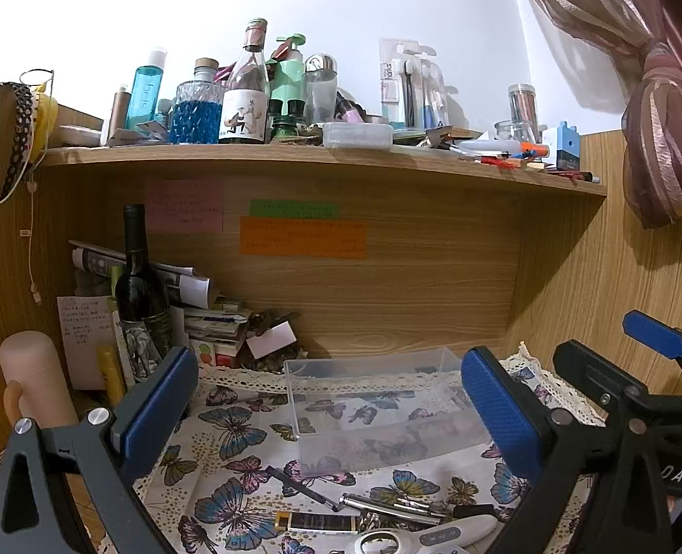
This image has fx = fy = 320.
The estimated distance from the dark wine bottle seen at x=139, y=302 to the silver pen seen at x=382, y=507 is 343 millimetres.
The segment joining the shelf seen at x=318, y=158 and the point at x=319, y=200 has a length of 219 millimetres.
Along the camera's viewing axis, the dark wine bottle seen at x=139, y=302 is 311 millimetres out.
Straight-line distance, the point at x=482, y=251 to the point at x=110, y=207: 683 millimetres.
The silver pen seen at x=382, y=507 sits 249 millimetres from the camera.
The estimated depth of the shelf seen at x=318, y=158 from the camera is 274 millimetres.
The picture puts the point at x=110, y=207 at a depth of 440 millimetres.
The depth at the point at x=258, y=513 is 238 millimetres.
